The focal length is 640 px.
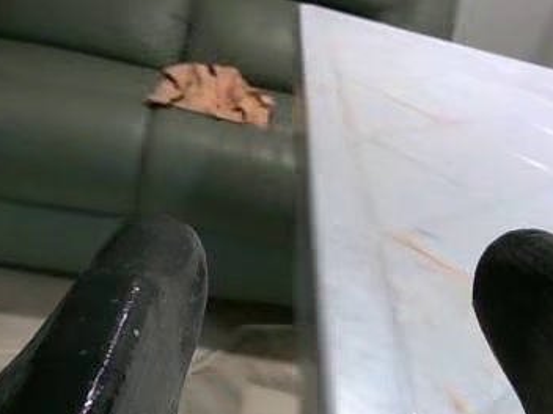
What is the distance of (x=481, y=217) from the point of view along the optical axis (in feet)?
1.27

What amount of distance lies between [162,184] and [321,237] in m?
0.75

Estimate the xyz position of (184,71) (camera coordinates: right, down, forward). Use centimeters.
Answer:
(-17.2, -25.5, 119.9)

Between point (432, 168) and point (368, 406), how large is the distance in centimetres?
25.2

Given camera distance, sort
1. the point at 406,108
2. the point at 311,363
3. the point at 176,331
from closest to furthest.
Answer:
the point at 176,331
the point at 311,363
the point at 406,108

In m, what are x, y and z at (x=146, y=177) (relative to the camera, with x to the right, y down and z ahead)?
(-0.209, -0.047, 1.036)

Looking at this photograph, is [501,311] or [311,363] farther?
[311,363]

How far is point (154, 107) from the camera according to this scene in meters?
1.09

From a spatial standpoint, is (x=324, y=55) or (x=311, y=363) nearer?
(x=311, y=363)

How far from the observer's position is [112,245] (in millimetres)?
90

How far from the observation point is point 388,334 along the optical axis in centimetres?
26.3

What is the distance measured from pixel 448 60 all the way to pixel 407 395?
1.963ft

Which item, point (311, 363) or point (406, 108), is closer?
point (311, 363)

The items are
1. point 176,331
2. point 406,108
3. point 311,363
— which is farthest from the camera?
point 406,108

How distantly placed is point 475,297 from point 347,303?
172mm

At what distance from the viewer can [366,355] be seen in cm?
24.7

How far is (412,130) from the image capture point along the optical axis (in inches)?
19.87

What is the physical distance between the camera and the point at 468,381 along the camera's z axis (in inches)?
9.83

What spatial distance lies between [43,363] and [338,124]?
0.42 meters

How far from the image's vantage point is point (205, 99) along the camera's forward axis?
1.13 m

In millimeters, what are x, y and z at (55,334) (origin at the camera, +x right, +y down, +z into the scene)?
(-23, 13, 68)

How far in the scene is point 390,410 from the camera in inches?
8.78

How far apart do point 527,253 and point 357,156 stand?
343mm
